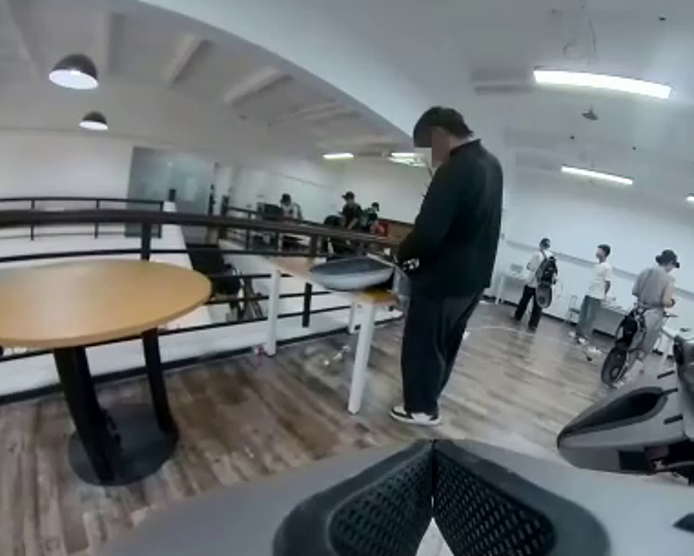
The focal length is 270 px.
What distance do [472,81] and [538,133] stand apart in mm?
1633

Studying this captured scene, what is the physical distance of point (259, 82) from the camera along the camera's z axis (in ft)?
15.319

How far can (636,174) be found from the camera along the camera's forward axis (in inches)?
123.34

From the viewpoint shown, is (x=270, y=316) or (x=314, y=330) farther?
(x=314, y=330)

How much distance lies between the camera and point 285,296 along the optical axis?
7.740 ft

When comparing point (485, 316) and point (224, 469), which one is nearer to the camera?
point (224, 469)

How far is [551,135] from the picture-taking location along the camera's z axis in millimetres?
3536

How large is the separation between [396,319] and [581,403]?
2268mm

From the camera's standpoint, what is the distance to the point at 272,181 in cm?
690.6

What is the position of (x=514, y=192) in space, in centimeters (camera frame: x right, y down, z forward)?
(356.9, -200.7, 522.1)

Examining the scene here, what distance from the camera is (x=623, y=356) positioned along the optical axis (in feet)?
6.785

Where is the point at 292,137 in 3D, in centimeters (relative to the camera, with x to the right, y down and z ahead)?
(-143.6, -338.7, 663.3)

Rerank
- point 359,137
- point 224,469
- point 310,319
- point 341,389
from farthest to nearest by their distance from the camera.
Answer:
point 359,137 → point 310,319 → point 341,389 → point 224,469

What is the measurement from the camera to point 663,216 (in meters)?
2.984

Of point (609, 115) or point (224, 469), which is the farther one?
point (609, 115)

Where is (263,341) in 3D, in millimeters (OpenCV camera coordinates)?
(-664, 484, 2174)

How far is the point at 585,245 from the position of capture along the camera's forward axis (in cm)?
415.2

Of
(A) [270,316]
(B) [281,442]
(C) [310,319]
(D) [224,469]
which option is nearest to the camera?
(D) [224,469]

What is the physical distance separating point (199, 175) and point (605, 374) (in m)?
8.973

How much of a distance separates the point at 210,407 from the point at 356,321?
66.66 inches

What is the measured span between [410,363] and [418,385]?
0.462ft

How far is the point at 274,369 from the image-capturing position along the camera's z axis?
1960 millimetres

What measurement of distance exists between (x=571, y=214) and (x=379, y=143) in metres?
4.360
